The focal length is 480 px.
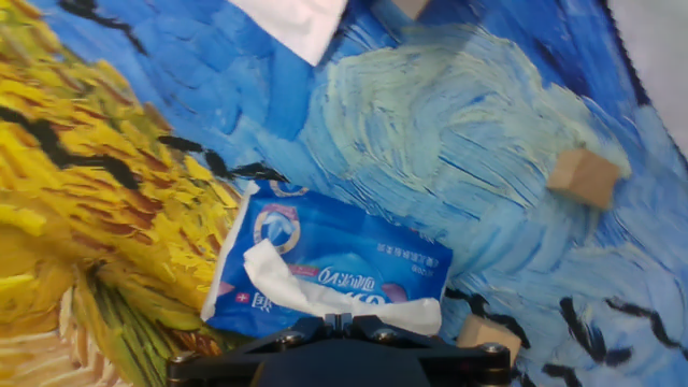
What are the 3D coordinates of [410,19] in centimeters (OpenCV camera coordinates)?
(4.4, -11.8, 34.0)

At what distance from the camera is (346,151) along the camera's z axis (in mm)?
340

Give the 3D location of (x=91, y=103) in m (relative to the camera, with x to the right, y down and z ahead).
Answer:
(-0.168, -0.056, 0.322)

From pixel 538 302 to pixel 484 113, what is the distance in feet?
0.471

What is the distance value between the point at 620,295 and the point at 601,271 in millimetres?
24

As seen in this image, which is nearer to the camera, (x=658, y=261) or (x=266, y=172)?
(x=266, y=172)

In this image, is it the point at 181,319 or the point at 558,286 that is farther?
the point at 558,286

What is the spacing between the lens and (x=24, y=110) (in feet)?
1.043

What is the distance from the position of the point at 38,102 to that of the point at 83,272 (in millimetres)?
115

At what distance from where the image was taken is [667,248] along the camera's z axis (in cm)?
36.5

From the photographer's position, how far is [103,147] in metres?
0.324

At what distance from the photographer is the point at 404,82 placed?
34.2 centimetres

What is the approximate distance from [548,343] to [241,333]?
0.222m

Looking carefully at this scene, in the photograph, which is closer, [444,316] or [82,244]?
[82,244]

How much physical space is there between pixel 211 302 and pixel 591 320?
0.896ft

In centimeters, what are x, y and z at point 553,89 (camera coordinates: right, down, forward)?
(14.9, -7.2, 35.4)

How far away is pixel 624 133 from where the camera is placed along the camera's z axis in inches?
14.16

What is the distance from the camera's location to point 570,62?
35.4 centimetres

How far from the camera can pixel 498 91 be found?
1.148 ft

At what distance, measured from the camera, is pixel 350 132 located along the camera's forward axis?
34.0 cm

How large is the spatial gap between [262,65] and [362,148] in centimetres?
8.9
